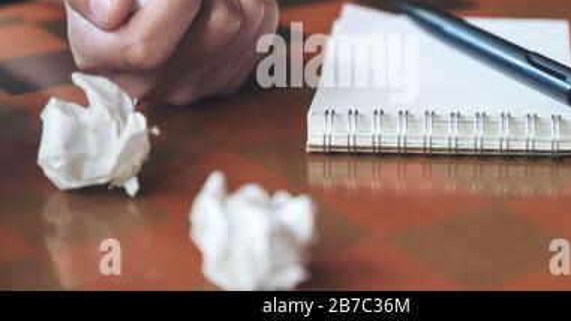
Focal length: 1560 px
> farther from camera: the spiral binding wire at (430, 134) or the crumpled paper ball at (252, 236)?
The spiral binding wire
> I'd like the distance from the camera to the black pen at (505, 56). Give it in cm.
65 cm
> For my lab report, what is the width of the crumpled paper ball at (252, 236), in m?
0.04 m
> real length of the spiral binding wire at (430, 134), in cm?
9 cm
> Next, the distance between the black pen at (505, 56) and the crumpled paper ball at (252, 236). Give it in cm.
19 cm
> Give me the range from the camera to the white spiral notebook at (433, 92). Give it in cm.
64 cm
